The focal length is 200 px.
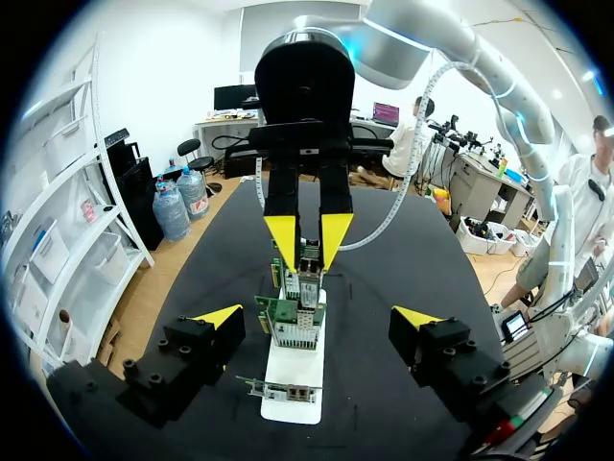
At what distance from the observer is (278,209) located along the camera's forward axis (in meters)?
0.15

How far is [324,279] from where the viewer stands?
1.218 feet

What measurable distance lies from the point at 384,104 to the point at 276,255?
2.67 m

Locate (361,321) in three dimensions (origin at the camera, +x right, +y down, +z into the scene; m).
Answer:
(0.074, 0.143, 0.308)

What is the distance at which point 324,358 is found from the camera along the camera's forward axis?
0.26 metres

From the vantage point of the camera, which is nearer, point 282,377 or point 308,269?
point 308,269

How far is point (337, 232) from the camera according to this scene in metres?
0.15

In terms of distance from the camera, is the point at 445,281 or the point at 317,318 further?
the point at 445,281

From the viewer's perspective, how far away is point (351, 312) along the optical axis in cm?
32.0

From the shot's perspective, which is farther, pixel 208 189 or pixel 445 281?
pixel 208 189

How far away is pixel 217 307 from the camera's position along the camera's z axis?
0.30 metres

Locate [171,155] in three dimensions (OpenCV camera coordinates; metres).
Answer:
(-1.622, -0.891, 1.696)

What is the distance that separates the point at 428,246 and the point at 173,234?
173.1 centimetres

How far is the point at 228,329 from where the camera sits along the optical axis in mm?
85

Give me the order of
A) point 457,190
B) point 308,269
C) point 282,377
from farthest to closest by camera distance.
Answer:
point 457,190, point 282,377, point 308,269

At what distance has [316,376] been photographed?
231 millimetres

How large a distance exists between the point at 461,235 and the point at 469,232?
0.10 metres

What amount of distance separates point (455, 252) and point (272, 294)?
0.46 m

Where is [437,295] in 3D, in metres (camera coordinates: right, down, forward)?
(0.249, 0.124, 0.347)

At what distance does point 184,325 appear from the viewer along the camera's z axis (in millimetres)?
66

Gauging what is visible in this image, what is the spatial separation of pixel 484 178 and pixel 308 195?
5.714ft

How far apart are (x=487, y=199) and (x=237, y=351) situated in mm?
2207

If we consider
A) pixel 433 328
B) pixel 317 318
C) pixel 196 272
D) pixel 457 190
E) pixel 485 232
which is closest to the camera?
pixel 433 328
